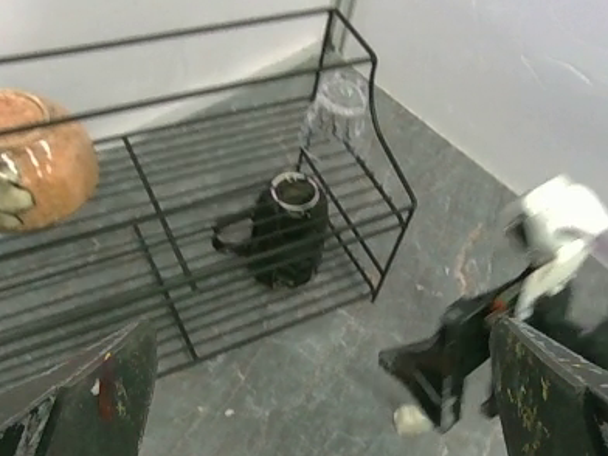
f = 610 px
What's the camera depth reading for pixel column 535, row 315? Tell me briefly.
Estimated at 13.9 inches.

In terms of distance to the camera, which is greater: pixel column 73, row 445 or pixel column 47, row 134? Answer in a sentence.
Pixel column 47, row 134 is more distant.

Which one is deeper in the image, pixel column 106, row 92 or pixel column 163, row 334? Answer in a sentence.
Pixel column 106, row 92 is further away.

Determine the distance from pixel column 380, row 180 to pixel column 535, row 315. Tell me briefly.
Best guess: 18.6 inches.

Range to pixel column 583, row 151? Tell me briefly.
Close to 31.0 inches.

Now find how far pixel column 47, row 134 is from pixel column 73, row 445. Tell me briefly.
Somewhere around 17.5 inches.

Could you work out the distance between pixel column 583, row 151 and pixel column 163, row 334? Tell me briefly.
22.8 inches

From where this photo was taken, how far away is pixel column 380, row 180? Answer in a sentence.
I'd estimate 31.9 inches.

